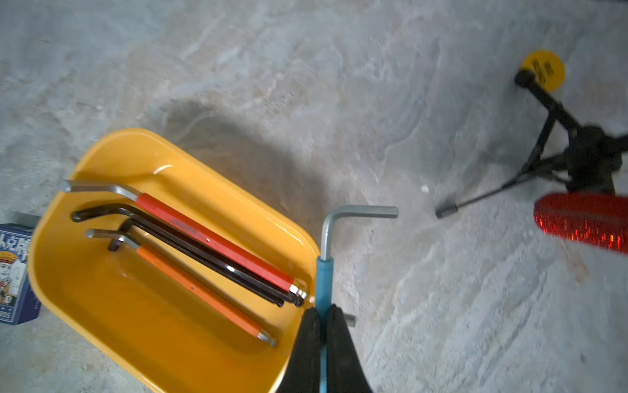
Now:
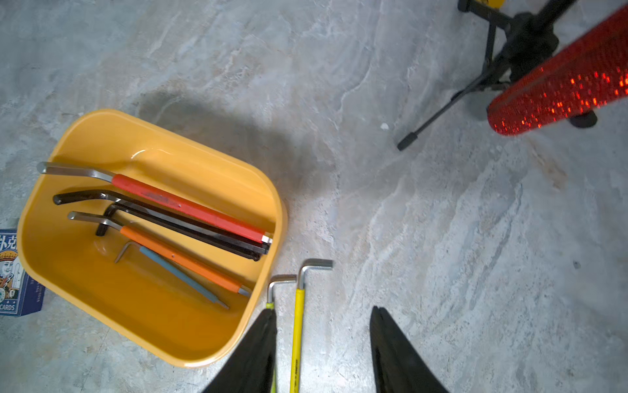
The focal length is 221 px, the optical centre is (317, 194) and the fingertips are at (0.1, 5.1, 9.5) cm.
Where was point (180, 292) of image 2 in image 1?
[194, 324]
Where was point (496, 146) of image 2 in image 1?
[529, 231]
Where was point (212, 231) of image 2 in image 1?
[238, 269]
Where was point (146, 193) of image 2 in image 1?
[173, 221]
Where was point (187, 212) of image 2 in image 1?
[214, 247]
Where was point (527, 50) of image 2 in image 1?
[591, 165]
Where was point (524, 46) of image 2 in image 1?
[590, 161]
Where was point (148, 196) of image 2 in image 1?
[174, 224]
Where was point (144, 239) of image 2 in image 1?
[163, 265]
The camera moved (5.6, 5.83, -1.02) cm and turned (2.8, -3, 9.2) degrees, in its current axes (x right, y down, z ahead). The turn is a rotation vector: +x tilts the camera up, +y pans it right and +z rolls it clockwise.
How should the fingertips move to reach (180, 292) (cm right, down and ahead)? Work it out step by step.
Same point in image 1: (194, 324)
Lens distortion: small
With the camera's turn undone = (194, 324) rotated by (-2.8, 3, -9.2) degrees = (228, 353)
Shift in y = 353 - 292 = 61 px
Pixels from centre = 353 - 194 = 159 px
Depth = (focal length · move down - pixels from centre · move ahead) / shift = (221 · 5.83 - 159 · (-1.02)) / 61 = (1288.43 - (-162.18)) / 61 = 1450.61 / 61 = 23.8 cm
Right of the camera ≈ -14.8 cm
Down from the camera ≈ 10.0 cm
Offset = (right, down, depth) - fingertips = (-14.8, 10.0, 23.8) - (0.1, 5.1, 9.5) = (-14.9, 4.9, 14.3) cm
Would closing now pinch that exact spot? no
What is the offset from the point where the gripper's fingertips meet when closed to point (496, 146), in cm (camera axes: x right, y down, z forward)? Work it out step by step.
Same point in image 1: (529, 231)
Lens distortion: small
With the camera's turn undone = (529, 231) rotated by (-2.8, 3, -9.2) degrees = (558, 207)
Shift in x = 558 - 496 = 62 px
Pixels from centre = 558 - 317 = 241 px
Depth = (focal length · move right - pixels from centre · move ahead) / shift = (221 · 5.6 - 241 · (-1.02)) / 62 = (1237.6 - (-245.82)) / 62 = 1483.42 / 62 = 23.9 cm
Right of the camera ≈ 19.4 cm
Down from the camera ≈ -4.8 cm
Offset = (right, down, depth) - fingertips = (19.4, -4.8, 23.9) - (0.1, 5.1, 9.5) = (19.3, -9.9, 14.4) cm
Would closing now pinch that exact spot? no
